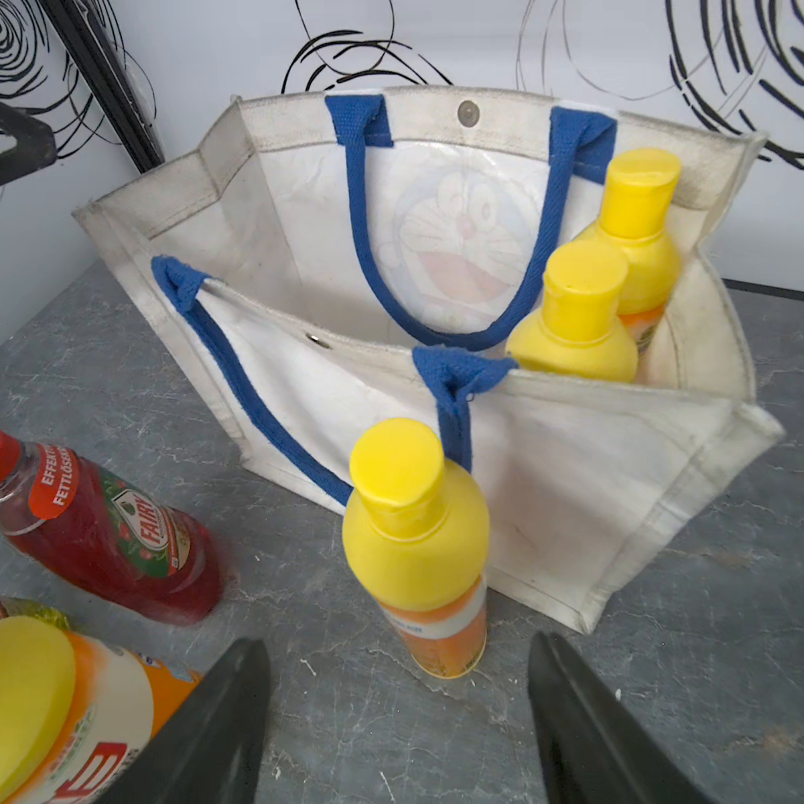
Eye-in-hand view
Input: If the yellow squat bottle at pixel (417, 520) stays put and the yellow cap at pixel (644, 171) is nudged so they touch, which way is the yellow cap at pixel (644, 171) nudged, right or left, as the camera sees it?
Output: Left.
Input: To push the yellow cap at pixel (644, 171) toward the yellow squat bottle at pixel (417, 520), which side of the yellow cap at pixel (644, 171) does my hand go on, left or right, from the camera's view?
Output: Right.
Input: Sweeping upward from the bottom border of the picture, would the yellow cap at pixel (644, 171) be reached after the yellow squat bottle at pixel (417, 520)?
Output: Yes.
